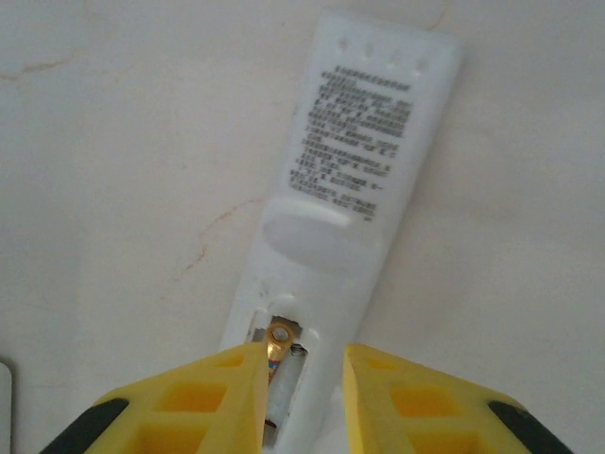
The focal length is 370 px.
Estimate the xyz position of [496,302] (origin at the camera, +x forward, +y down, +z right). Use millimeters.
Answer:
(134, 27, 71)

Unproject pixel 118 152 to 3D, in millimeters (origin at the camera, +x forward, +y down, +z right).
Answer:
(166, -33, -82)

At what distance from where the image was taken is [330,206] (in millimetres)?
126

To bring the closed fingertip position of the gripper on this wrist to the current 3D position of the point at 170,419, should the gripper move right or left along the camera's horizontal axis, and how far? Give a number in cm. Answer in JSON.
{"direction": "left", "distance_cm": 2.2}

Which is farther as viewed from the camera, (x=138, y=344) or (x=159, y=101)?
(x=138, y=344)

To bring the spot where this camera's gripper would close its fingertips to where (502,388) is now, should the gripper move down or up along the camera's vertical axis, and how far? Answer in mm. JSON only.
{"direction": "down", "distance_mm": 27}

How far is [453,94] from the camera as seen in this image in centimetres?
12.8

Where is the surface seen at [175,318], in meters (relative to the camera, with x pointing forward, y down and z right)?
(0.171, 0.042, -0.058)

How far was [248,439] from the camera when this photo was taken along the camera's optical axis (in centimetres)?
6.7

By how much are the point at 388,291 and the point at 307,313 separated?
34 millimetres

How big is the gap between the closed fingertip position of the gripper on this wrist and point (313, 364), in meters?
0.05

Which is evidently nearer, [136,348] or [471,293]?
[471,293]

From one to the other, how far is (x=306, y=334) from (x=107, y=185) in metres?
0.11

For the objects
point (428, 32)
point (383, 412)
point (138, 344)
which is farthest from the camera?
point (138, 344)

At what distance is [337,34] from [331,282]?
0.274 feet

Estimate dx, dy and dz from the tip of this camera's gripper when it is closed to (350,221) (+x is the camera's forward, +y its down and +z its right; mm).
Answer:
(31, -35, 15)

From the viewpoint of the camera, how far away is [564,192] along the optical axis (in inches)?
4.86

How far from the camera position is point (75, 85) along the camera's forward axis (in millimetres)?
167

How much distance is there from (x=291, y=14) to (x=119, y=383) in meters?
0.19

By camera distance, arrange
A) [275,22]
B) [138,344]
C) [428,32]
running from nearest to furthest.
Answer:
[428,32] → [275,22] → [138,344]

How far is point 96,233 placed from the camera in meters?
0.18

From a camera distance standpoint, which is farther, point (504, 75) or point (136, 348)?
point (136, 348)

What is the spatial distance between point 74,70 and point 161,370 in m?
0.14

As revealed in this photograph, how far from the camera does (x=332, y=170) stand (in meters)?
0.12

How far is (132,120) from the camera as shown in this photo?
162mm

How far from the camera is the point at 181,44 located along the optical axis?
151mm

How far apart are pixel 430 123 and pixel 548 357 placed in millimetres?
94
